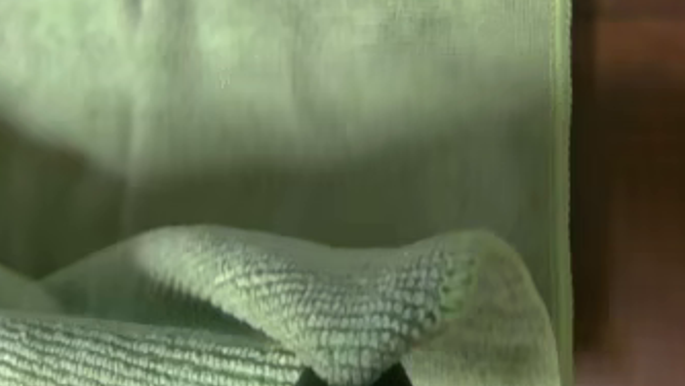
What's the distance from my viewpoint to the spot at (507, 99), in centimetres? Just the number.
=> 18
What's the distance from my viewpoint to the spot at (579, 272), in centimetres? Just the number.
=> 17
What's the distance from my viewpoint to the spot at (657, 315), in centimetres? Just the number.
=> 16
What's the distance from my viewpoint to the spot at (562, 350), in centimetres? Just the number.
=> 16
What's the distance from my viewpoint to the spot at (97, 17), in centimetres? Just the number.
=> 24
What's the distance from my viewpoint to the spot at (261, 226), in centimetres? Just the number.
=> 21
